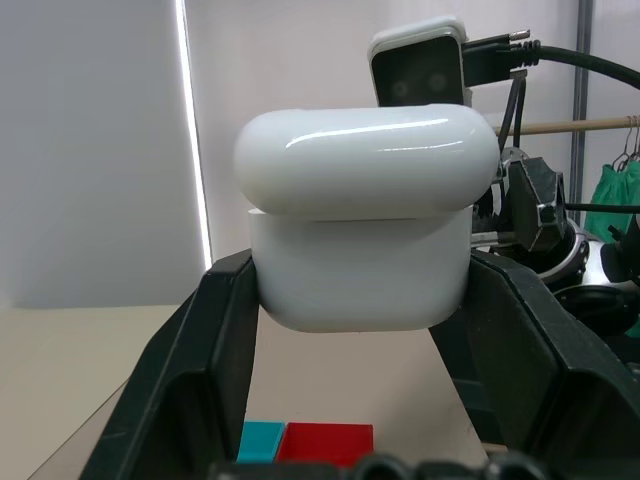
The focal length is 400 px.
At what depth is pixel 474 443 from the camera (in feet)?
1.087

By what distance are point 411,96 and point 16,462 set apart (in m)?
0.471

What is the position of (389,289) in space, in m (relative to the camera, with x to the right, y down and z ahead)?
(0.015, 0.011, 0.089)

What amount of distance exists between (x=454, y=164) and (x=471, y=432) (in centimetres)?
34.8

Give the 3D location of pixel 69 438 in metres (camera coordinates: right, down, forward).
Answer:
(-0.259, 0.204, 0.400)

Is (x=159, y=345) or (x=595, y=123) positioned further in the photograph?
(x=595, y=123)

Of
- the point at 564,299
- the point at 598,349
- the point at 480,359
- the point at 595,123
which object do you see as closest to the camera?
the point at 598,349

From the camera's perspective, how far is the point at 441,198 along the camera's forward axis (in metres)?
0.073

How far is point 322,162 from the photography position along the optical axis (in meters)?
0.071

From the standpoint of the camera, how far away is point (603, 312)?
0.288 m

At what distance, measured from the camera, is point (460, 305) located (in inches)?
3.92

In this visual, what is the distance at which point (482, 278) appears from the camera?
3.43 inches

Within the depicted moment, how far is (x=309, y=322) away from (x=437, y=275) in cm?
3.1

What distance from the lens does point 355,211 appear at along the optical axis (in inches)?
3.02

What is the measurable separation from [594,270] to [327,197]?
0.302m

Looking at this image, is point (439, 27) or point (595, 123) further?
point (595, 123)

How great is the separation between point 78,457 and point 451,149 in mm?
450

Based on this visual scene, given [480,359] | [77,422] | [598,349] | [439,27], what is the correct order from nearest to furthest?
[598,349] < [480,359] < [439,27] < [77,422]

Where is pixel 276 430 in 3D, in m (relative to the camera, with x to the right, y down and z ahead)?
(-0.036, 0.154, 0.318)

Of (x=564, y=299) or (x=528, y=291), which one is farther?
(x=564, y=299)

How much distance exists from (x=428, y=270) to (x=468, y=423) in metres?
0.333

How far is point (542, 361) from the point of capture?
62mm

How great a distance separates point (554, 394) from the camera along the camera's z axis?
61 millimetres
